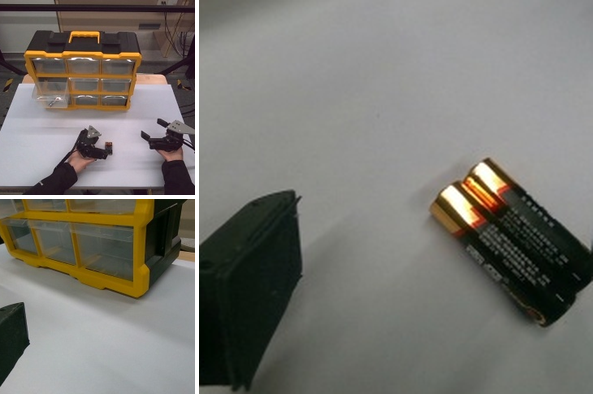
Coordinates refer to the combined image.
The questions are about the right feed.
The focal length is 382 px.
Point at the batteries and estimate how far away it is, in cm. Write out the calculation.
Pixel: (513, 242)
Edge pixels: (457, 182), (574, 299)
Size in pixels = √((574 - 457)² + (299 - 182)²) = 165 px
Real size ≈ 5.0 cm
Depth = focal length · real size / size in pixels = 382 · 5.0 / 165 = 11.6 cm
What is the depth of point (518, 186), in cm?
12.7
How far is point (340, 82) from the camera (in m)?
0.15
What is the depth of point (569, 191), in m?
0.14
